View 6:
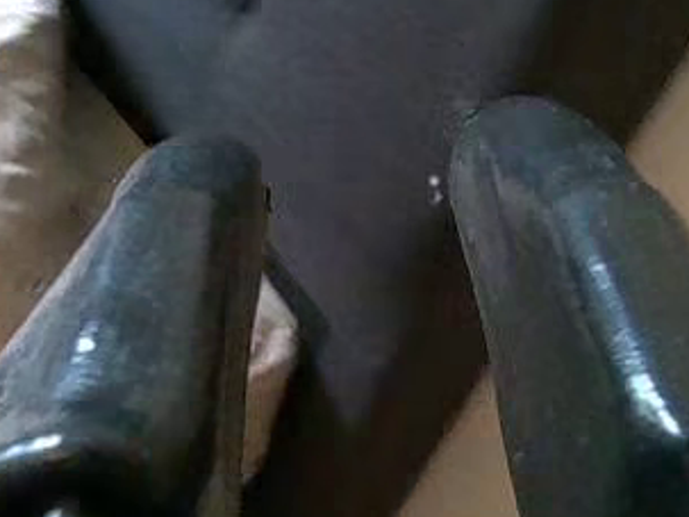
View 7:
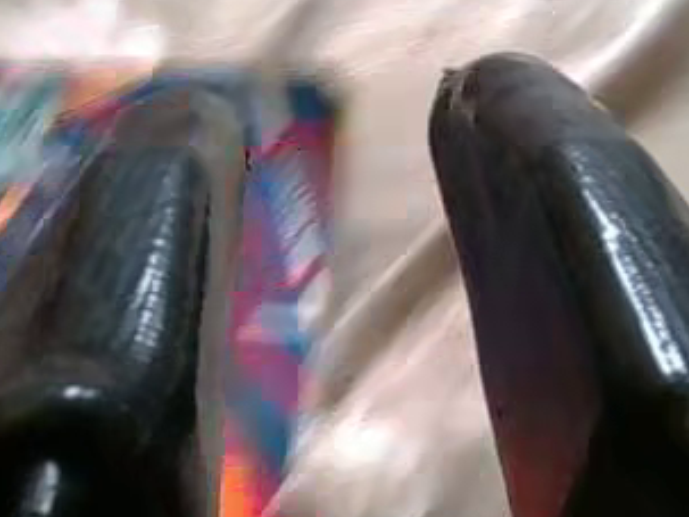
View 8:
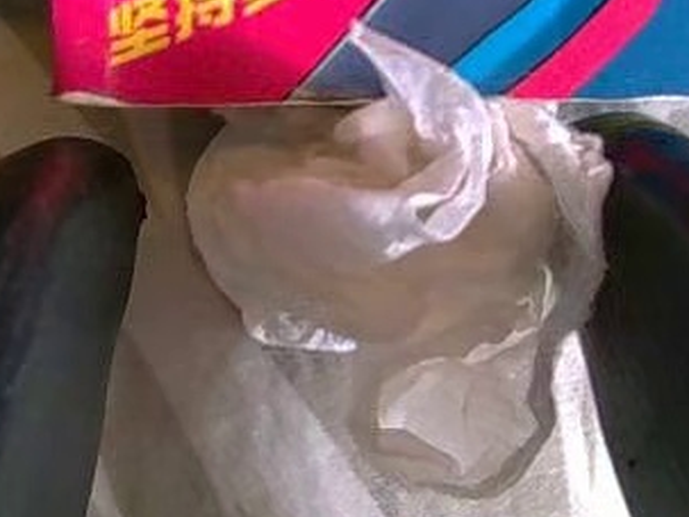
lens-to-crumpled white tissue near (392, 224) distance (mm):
85
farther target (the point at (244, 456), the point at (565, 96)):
point at (244, 456)
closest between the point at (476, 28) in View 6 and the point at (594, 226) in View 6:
point at (594, 226) in View 6
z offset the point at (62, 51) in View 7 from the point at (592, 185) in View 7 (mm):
237
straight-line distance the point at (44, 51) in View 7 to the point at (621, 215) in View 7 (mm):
277
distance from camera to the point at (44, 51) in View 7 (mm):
304
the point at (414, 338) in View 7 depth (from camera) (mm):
249
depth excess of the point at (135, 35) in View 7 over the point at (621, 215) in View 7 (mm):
239
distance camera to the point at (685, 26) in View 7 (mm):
283
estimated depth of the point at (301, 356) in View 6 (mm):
665
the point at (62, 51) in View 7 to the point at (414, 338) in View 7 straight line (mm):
155
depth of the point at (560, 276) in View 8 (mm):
90
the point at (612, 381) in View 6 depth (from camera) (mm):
61
